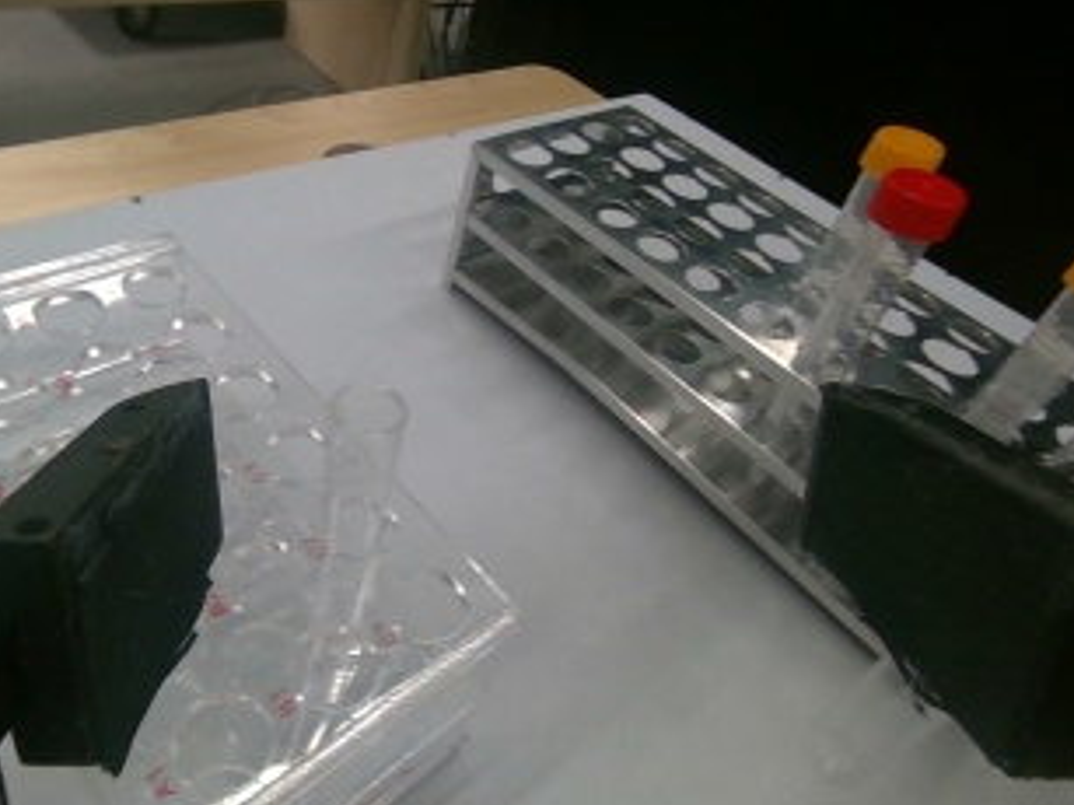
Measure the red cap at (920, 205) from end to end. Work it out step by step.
Physical span ≈ 2.0 cm
Endpoints: (882, 186), (954, 222)
Span in the image = √((954 - 882)² + (222 - 186)²) = 80 px
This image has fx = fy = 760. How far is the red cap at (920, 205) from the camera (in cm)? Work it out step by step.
Distance from the camera = focal length × physical span / span in the image = 760 × 2.0 / 80 = 19.0 cm
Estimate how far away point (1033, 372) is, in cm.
23.2
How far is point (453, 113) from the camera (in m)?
0.536
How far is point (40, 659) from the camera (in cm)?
6.5
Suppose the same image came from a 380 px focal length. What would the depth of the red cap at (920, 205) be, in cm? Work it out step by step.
Distance from the camera = focal length × physical span / span in the image = 380 × 2.0 / 80 = 9.5 cm
